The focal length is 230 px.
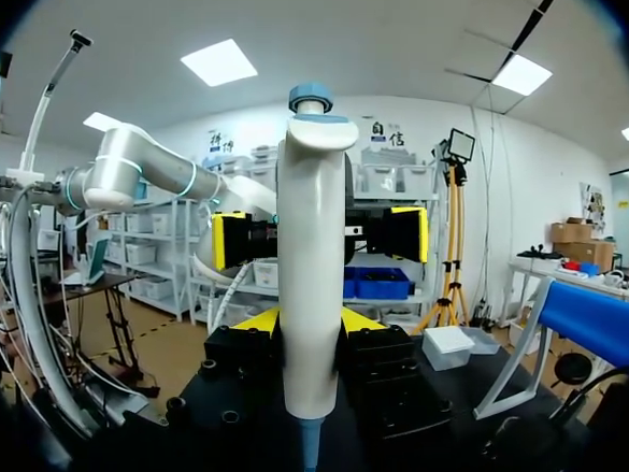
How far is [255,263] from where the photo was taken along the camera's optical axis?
195.9 centimetres

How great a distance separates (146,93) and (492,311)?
491.9 centimetres

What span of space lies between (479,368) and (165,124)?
4062mm

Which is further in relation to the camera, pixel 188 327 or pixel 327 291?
pixel 188 327

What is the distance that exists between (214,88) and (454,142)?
97.00 inches

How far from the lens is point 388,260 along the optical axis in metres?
2.23

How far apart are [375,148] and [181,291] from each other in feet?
8.83

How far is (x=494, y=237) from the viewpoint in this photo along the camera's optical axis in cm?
200.1

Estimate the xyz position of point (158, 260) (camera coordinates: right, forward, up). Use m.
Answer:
(-2.233, 2.690, -0.378)

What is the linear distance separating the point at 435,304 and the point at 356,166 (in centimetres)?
130.6

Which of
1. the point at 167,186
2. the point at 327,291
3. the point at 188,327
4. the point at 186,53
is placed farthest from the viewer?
the point at 188,327

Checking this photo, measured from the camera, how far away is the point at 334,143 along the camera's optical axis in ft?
0.22

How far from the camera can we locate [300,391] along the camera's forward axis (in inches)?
3.35

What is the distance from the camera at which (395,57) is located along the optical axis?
4.876ft

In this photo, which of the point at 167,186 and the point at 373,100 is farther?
the point at 373,100

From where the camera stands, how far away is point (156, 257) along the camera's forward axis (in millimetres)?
2690

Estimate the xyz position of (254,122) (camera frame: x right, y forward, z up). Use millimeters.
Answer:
(-733, 2449, 1384)

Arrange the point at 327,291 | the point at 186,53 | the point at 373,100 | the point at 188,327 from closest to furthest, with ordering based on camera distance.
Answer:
the point at 327,291, the point at 186,53, the point at 188,327, the point at 373,100

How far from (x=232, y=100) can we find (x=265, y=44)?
108.7 centimetres

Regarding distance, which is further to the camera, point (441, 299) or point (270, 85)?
point (270, 85)

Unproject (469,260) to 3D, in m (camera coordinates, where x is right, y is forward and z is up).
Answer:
(1.690, 2.051, -0.286)

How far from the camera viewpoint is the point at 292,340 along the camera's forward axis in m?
0.08

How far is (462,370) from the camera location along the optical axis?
0.40 m
